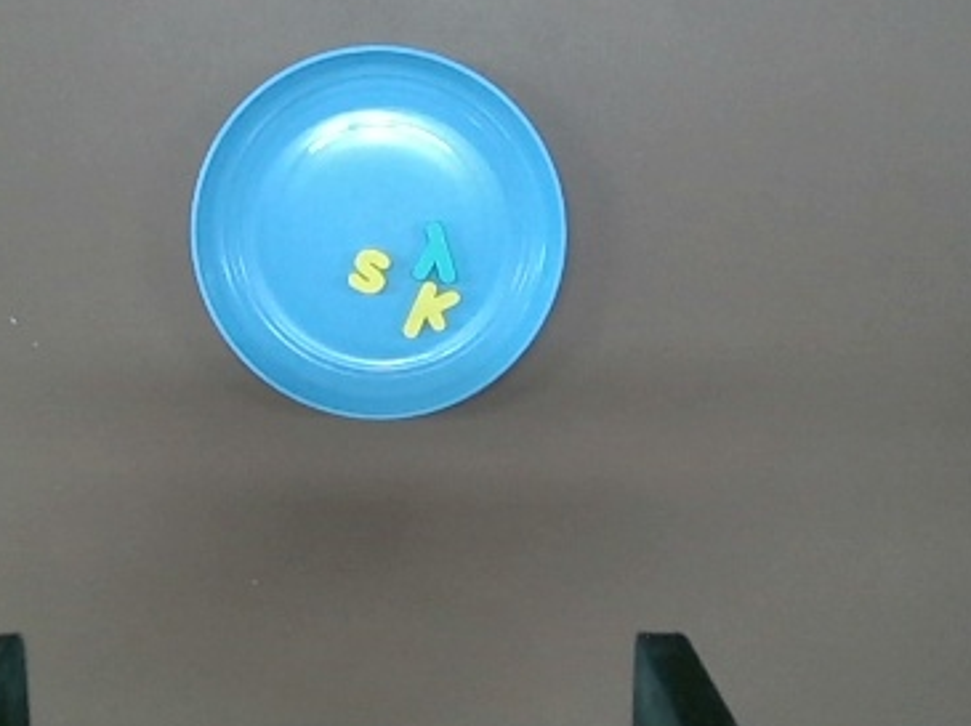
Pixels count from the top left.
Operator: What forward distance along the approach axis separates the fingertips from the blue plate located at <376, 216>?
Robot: 40.1 cm
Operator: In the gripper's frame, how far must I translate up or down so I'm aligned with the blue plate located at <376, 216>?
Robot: 5.5 cm up
